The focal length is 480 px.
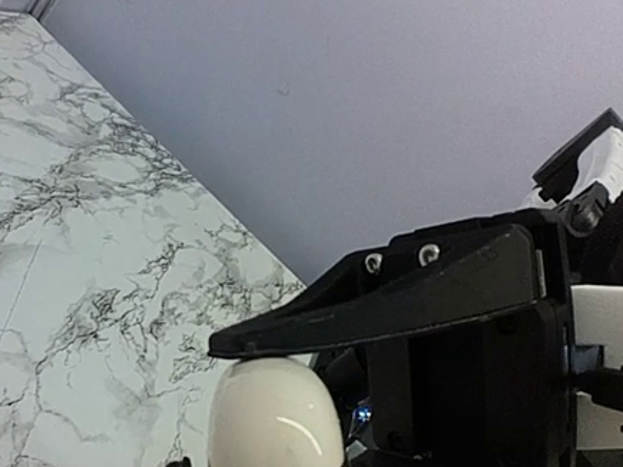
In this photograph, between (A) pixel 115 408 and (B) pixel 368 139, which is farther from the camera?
(B) pixel 368 139

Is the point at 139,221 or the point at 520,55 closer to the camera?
the point at 139,221

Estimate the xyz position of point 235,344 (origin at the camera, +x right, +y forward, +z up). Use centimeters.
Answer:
(-1.5, 9.5, -2.2)

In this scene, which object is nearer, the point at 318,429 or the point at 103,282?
the point at 318,429

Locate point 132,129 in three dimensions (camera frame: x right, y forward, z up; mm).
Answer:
(-258, 657, 152)

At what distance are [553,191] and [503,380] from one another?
38.6 centimetres

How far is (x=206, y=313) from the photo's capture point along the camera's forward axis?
0.499 metres

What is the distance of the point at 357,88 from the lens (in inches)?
26.30

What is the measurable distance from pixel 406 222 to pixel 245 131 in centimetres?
27.7

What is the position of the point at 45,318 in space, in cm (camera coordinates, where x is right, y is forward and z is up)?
(-21.0, 33.8, -6.9)

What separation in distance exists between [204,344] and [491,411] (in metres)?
0.374

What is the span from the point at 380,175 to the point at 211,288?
30.5 centimetres

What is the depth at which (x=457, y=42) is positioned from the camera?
622 millimetres

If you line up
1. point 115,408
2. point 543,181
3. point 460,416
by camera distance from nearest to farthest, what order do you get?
point 460,416
point 115,408
point 543,181

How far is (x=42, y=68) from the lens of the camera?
1.901ft

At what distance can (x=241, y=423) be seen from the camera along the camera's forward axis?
78mm

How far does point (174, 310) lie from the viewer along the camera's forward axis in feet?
1.530

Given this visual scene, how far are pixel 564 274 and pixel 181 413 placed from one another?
0.340 metres

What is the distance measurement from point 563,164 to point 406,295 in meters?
0.421

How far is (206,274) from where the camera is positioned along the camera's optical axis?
0.550 metres

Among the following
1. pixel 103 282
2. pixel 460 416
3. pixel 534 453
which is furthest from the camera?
pixel 103 282

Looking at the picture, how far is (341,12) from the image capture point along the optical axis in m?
0.641

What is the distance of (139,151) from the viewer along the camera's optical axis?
0.630 meters
